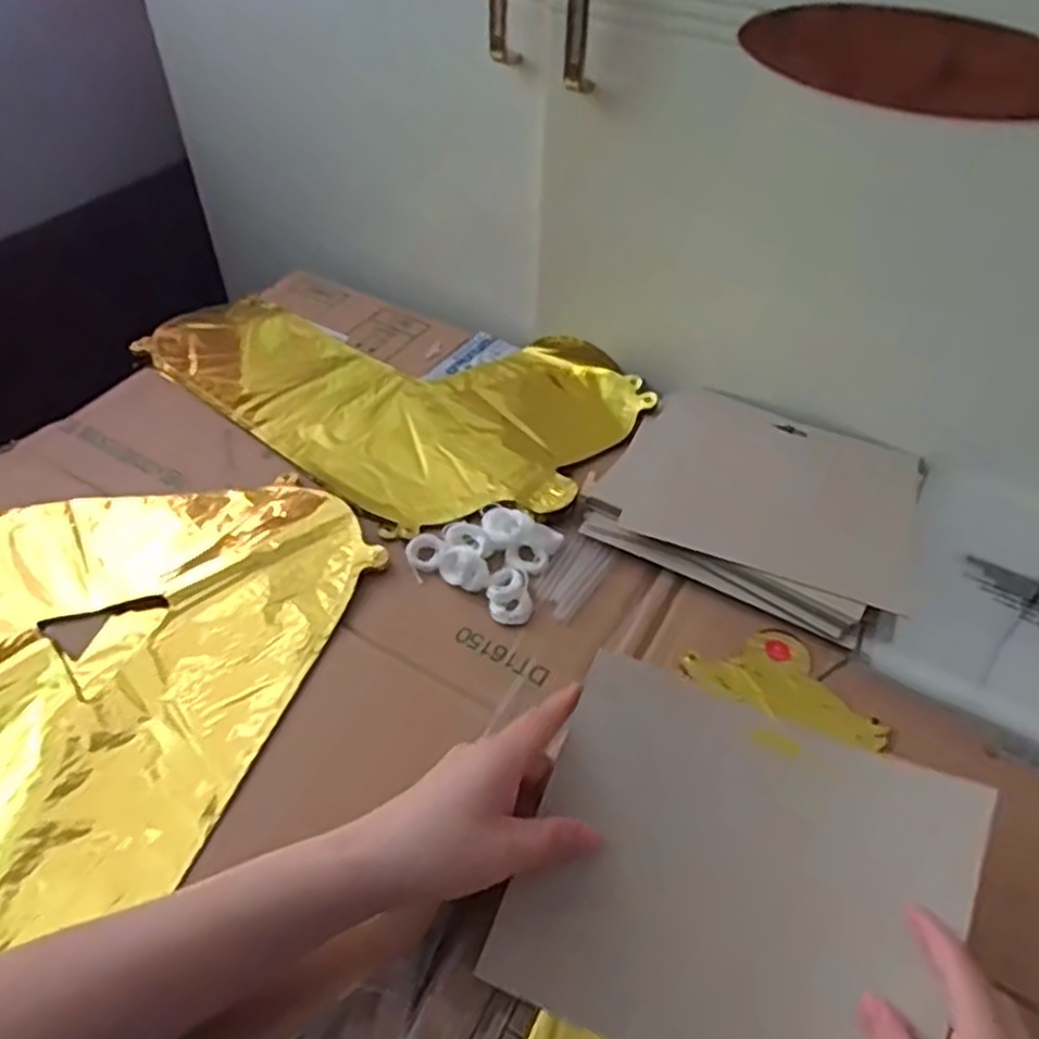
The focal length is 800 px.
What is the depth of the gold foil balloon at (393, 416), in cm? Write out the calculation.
Edge pixels: (133, 342), (650, 410)
True span ≈ 43.5 cm
Apparent span = sqrt((650 - 133)^2 + (410 - 342)^2) = 521 px
Depth = focal length * true span / apparent span = 800 * 43.5 / 521 = 66.8 cm
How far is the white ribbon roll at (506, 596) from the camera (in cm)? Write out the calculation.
Edge pixels: (509, 566), (509, 626)
True span ≈ 3.8 cm
Apparent span = 626 - 566 = 60 px
Depth = focal length * true span / apparent span = 800 * 3.8 / 60 = 50.7 cm
